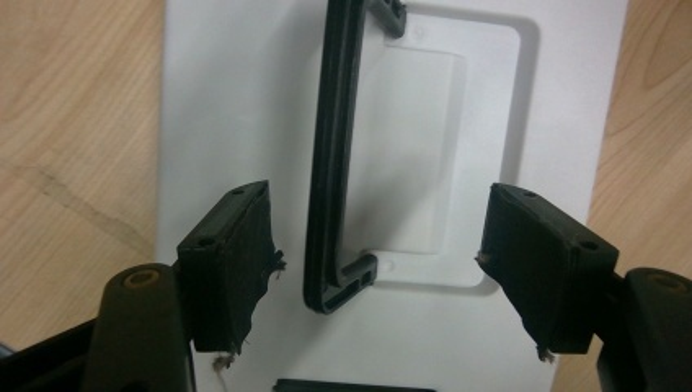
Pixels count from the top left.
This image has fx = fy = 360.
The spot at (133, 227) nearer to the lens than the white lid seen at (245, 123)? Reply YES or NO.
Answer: NO
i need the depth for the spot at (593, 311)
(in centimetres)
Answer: 7.1 cm or so.
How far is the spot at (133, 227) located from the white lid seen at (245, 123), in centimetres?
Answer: 8.3 cm
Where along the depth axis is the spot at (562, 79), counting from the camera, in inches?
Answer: Looks like 5.5 in.
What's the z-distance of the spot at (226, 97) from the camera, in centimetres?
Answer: The depth is 13.6 cm.
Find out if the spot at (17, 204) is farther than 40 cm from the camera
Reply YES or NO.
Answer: NO
